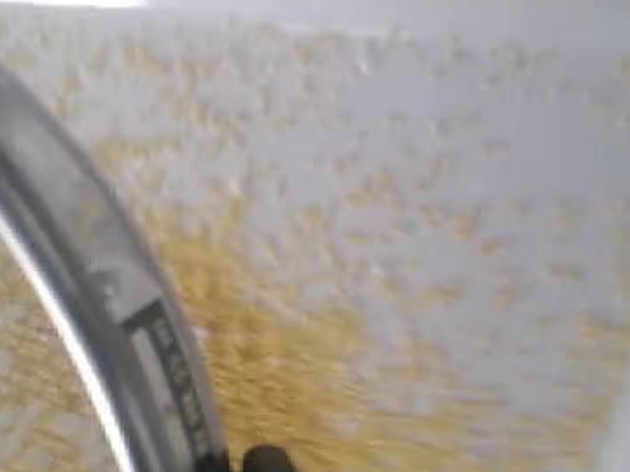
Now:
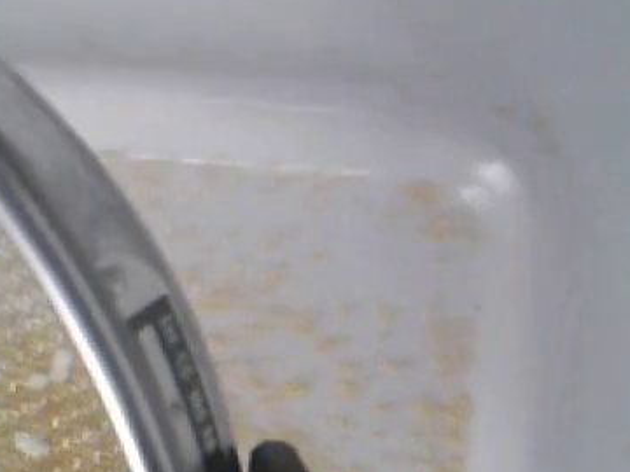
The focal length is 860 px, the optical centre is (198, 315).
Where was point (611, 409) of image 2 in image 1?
out of view
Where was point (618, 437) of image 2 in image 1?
out of view
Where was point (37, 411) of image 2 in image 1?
hidden
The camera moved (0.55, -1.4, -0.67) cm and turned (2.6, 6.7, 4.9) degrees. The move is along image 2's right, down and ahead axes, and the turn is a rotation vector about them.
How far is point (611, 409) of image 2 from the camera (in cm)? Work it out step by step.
In image 1: out of view, so can't triangulate
Depth by eye ≈ 16.2 cm
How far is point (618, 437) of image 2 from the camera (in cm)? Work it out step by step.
In image 1: out of view, so can't triangulate
Depth by eye ≈ 16.2 cm
